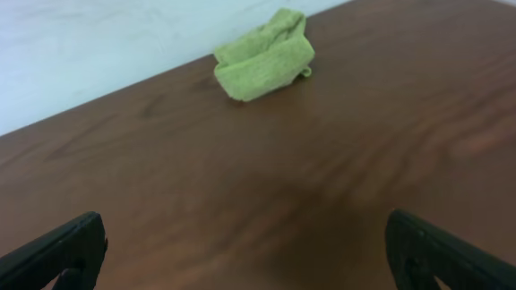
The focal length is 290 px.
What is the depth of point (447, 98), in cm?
32.8
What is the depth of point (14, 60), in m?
0.43
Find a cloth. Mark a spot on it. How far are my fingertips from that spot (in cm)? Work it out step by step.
Where the fingertips would meet: pixel (240, 234), depth ≈ 9.5 cm
Cloth: pixel (264, 60), depth ≈ 36.6 cm
Forward = object depth − fingertip depth = 36.6 − 9.5 = 27.1 cm
Right of the fingertips ≈ 3.0 cm
Down from the fingertips ≈ -11.9 cm
Distance = √(forward² + right² + down²) = √(27.1² + 3.0² + (-11.9)²) = 29.7 cm
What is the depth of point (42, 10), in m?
0.40
